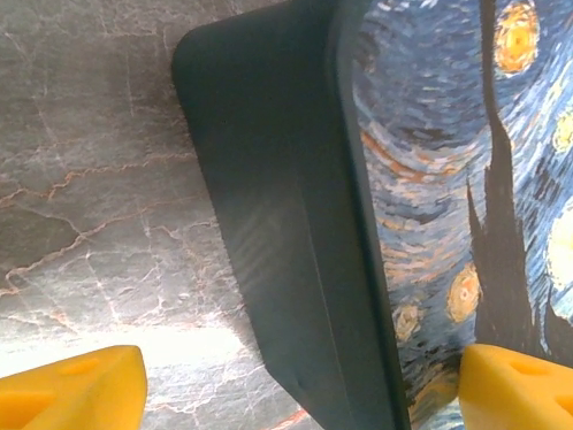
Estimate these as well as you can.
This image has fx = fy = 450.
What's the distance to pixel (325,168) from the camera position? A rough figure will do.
7 centimetres
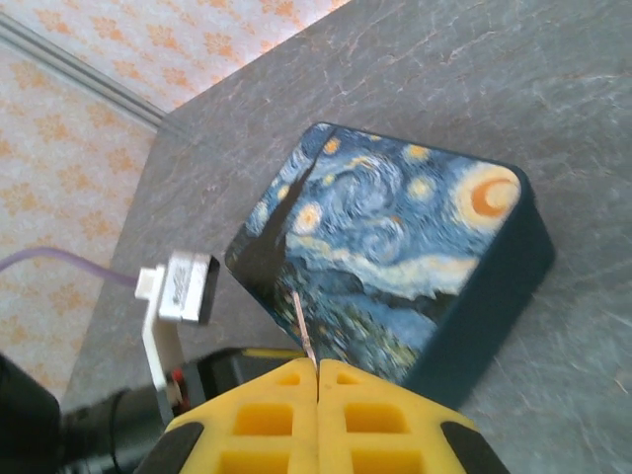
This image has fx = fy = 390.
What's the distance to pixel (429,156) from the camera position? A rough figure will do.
21 centimetres
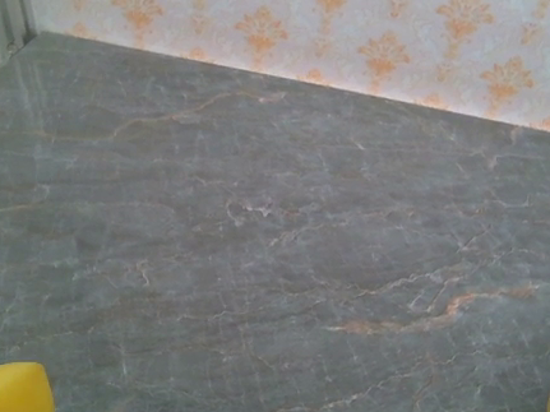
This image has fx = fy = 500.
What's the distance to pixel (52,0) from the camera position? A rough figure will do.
58 centimetres
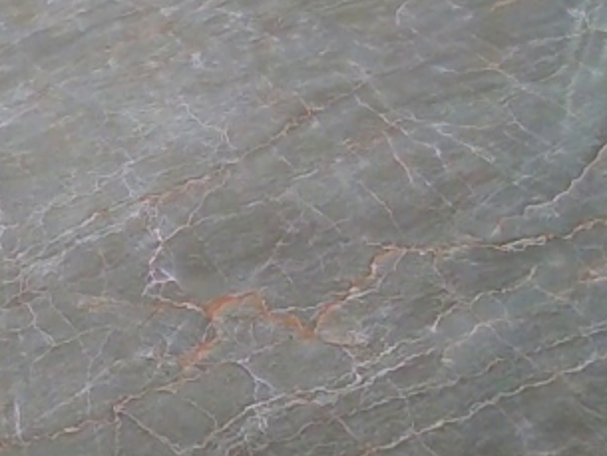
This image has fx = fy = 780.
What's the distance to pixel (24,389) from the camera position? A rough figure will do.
19 centimetres
